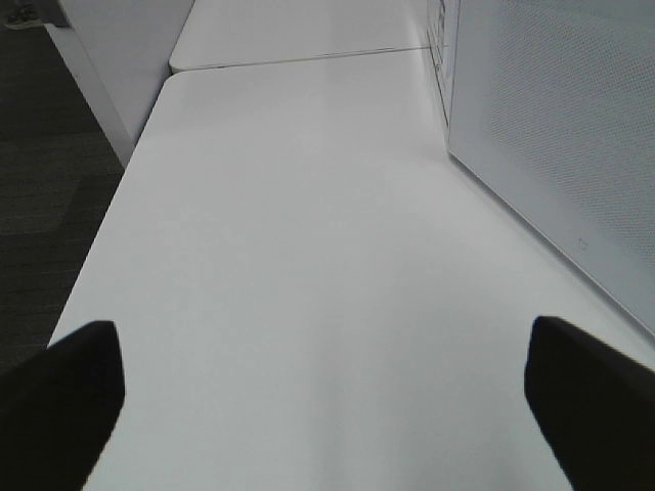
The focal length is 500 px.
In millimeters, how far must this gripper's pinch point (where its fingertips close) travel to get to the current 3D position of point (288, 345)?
288

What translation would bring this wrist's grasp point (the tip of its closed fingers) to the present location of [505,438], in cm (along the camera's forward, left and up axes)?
(21.4, -11.8, -10.9)

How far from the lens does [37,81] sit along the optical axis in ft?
7.034

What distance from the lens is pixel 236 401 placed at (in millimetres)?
373

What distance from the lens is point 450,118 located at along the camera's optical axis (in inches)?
19.72

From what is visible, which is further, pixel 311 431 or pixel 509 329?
pixel 509 329

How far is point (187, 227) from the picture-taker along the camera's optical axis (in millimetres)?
504

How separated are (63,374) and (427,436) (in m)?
0.295

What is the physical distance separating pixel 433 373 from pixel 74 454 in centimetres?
30.7

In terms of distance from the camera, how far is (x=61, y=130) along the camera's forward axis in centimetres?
186.2

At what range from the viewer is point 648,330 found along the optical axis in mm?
370

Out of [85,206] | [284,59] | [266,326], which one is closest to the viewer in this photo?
[266,326]

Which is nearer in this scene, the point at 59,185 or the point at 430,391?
the point at 430,391

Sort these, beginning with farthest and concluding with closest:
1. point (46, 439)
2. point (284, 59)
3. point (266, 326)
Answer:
point (284, 59) → point (266, 326) → point (46, 439)

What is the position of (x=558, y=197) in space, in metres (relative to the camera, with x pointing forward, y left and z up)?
(0.400, -0.183, 0.020)

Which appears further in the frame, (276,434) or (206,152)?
(206,152)

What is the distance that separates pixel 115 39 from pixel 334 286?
399 millimetres

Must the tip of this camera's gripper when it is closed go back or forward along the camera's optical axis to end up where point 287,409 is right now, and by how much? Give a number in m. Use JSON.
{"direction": "forward", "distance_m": 0.243}

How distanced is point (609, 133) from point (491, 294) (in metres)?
0.150

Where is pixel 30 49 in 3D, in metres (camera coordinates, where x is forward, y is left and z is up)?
(2.361, 1.368, 0.807)

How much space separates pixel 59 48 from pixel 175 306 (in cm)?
30.7

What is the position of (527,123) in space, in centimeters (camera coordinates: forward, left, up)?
(39.9, -15.8, 7.9)

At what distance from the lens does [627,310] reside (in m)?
0.380

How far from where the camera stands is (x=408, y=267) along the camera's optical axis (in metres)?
0.439

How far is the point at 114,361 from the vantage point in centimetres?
11.6

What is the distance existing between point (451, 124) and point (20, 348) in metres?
1.190

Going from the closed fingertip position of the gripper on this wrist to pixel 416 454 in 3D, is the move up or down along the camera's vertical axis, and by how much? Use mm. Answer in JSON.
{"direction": "down", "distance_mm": 120}
